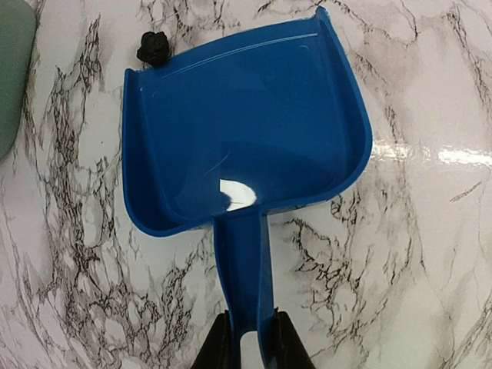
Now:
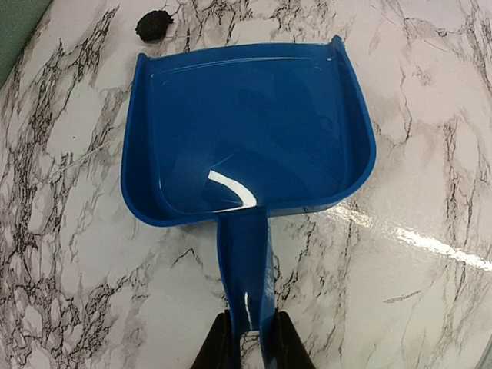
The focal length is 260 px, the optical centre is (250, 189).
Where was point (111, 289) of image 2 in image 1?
[182, 270]
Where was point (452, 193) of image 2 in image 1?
[478, 77]
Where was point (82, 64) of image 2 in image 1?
[86, 77]
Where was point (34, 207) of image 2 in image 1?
[84, 222]
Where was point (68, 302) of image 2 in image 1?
[143, 300]
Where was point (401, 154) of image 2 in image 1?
[417, 52]
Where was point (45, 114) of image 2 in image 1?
[68, 134]
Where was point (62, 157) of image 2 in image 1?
[97, 164]
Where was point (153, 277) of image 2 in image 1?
hidden
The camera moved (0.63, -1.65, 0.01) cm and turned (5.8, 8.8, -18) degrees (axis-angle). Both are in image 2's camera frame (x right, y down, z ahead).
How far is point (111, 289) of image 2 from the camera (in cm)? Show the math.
Same point in image 1: (182, 270)
Lens distortion: too large to triangulate
Estimated depth ≈ 13.9 cm
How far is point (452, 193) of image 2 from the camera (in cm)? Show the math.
Same point in image 1: (478, 77)
Lens distortion: too large to triangulate
Estimated depth ≈ 13.9 cm
